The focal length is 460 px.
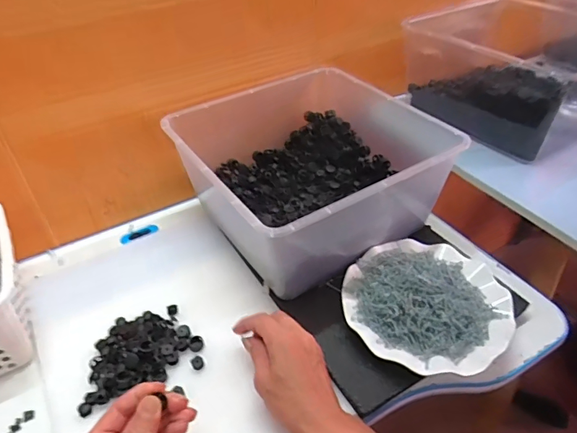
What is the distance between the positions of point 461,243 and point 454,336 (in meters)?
0.201

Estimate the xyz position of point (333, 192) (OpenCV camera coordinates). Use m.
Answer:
(0.067, -0.036, 0.688)

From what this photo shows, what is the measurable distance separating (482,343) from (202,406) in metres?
0.298

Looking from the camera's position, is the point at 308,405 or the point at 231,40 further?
the point at 231,40

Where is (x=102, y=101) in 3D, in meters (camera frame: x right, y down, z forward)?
(-0.247, -0.153, 0.606)

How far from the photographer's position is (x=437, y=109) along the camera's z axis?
78.5 centimetres

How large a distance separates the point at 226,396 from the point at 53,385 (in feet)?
0.636

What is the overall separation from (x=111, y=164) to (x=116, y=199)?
59 millimetres

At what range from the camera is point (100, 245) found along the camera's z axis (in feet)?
2.234

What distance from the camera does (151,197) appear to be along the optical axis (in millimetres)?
710

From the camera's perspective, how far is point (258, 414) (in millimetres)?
453

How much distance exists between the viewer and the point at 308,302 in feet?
1.820

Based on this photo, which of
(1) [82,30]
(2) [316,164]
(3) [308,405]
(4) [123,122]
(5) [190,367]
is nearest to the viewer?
(3) [308,405]

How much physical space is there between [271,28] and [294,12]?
0.040 metres

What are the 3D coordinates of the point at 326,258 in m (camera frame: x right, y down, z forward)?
(0.047, 0.051, 0.559)

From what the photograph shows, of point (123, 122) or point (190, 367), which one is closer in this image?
point (190, 367)

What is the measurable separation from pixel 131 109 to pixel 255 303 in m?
0.321

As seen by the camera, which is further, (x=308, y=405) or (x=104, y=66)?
(x=104, y=66)

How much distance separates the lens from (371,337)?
492 millimetres

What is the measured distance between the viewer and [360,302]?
0.515m

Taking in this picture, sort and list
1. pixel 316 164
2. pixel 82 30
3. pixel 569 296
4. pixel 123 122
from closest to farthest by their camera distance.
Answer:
pixel 82 30 < pixel 123 122 < pixel 316 164 < pixel 569 296

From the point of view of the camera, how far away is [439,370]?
17.97 inches

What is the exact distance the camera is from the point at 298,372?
16.59 inches
